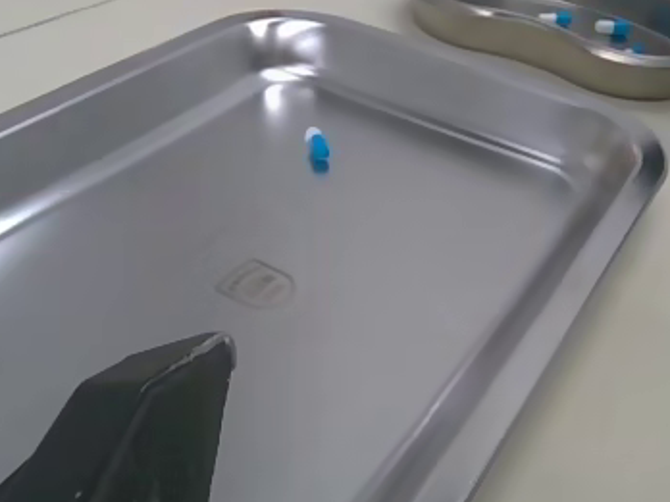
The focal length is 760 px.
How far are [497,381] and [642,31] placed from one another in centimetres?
32.9

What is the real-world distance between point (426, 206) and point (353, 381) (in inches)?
3.70

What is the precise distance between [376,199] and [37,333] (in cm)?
12.5

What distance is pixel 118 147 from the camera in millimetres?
309

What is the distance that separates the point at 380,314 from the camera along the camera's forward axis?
23.9cm

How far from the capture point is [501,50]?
1.296 feet

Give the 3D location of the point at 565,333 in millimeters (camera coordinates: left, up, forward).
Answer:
(-62, -22, 199)

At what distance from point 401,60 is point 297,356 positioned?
0.576ft

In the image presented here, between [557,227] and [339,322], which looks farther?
[557,227]

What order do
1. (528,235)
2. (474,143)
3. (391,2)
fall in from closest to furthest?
(528,235)
(474,143)
(391,2)

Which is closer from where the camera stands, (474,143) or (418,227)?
(418,227)

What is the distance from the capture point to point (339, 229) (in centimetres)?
27.4

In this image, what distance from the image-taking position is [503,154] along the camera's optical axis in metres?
0.318

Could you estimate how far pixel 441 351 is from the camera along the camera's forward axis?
225 millimetres

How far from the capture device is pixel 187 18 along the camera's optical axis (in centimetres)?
43.1

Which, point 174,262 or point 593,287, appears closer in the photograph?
point 593,287

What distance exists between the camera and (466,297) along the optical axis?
0.244 meters

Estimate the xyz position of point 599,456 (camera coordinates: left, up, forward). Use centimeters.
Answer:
(-7.3, -5.6, 19.8)

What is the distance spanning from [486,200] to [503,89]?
0.209 ft

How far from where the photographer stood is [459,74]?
33.5 cm

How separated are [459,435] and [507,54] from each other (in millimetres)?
275

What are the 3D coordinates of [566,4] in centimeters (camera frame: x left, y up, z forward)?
(-14.6, 15.5, 46.8)

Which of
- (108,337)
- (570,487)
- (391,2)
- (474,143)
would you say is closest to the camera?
(570,487)
